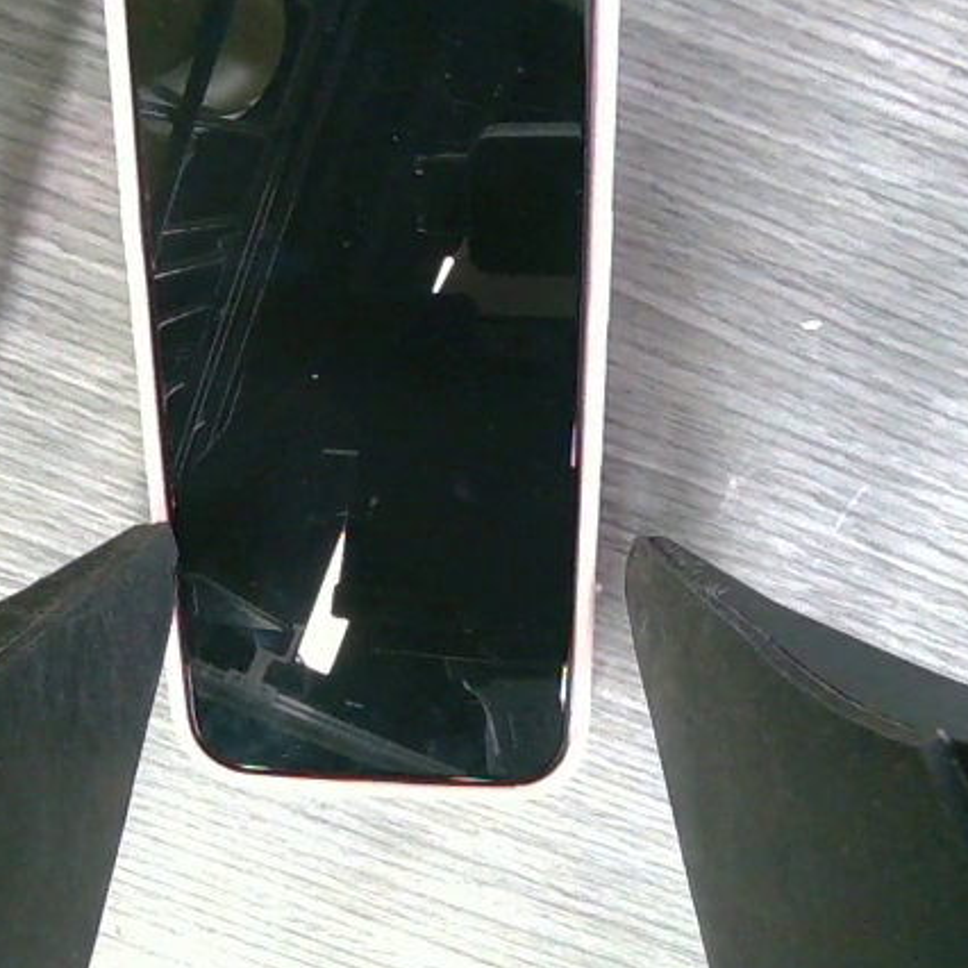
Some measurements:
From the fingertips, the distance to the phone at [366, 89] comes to 74 millimeters.
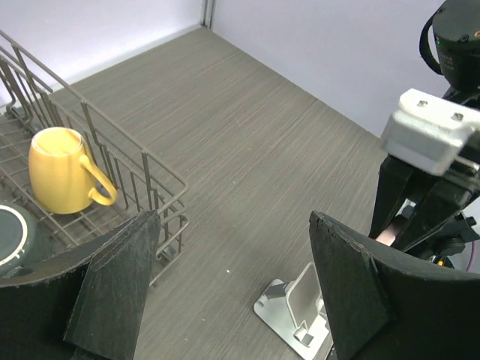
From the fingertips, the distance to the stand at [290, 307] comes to 247 millimeters.
